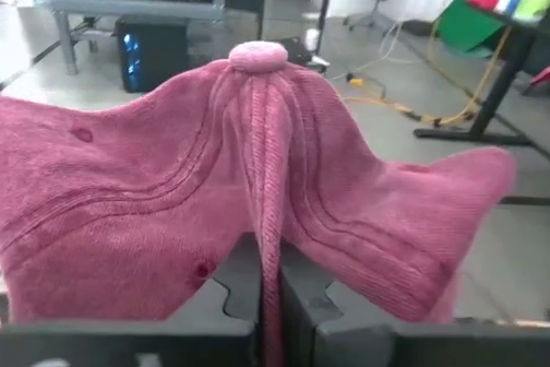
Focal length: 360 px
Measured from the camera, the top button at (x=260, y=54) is 11.7 centimeters away.
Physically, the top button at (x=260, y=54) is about 2.0 centimeters in length.
